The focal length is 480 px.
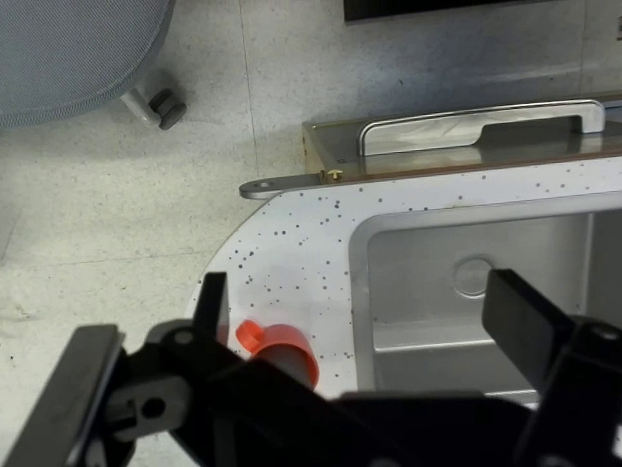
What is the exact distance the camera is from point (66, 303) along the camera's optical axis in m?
1.011

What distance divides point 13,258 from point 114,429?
1.054 metres

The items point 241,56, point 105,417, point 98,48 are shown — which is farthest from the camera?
point 241,56

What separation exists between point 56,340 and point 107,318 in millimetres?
134

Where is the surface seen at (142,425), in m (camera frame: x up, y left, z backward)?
(-0.045, 0.040, -0.110)

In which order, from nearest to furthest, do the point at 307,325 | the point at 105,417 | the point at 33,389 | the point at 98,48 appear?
1. the point at 105,417
2. the point at 307,325
3. the point at 98,48
4. the point at 33,389

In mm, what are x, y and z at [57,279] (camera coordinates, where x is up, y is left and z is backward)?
(-101, 550, -994)

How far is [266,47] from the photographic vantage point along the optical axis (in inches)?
34.04

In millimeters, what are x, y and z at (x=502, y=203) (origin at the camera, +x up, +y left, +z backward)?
(23, -146, -376)

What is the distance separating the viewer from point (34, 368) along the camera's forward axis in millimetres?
1054

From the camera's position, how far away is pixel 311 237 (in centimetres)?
38.4

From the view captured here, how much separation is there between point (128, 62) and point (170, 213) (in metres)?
0.539

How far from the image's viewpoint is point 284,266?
1.286 feet

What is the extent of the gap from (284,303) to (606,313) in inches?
11.32

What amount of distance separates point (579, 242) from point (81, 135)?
85.6 cm

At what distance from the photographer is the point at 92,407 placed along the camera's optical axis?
0.086m

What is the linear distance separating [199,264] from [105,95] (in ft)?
1.853

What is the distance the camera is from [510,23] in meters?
0.865

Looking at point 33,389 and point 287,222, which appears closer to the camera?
point 287,222

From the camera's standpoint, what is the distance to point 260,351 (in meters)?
0.373

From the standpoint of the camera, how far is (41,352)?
104.3 cm

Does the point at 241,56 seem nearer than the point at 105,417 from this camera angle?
No
